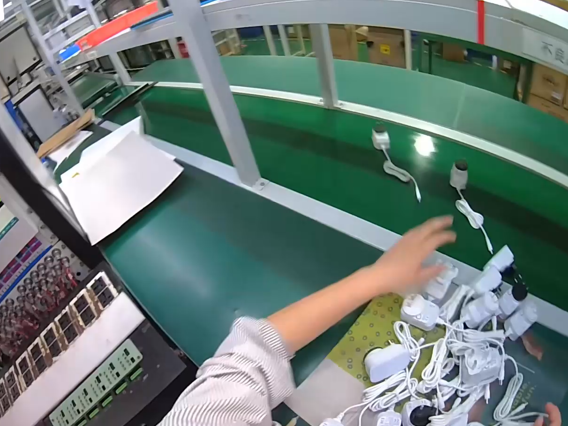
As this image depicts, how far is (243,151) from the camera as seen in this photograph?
2.259 feet

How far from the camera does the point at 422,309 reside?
16.86 inches

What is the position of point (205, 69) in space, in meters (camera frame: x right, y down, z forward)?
(-0.154, -0.291, 0.516)

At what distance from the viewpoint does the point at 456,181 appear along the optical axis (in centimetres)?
65.2

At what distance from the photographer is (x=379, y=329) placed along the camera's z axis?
1.528ft

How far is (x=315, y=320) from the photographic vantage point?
40.5 centimetres

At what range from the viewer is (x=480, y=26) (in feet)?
0.719

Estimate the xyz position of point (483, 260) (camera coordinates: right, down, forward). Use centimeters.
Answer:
(43.3, 10.6, 50.4)

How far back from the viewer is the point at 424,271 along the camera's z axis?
47.0cm

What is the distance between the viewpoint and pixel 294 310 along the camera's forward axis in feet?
1.351

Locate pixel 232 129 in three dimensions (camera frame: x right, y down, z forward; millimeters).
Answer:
(-117, -193, 636)

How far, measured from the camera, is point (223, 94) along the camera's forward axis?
0.564m
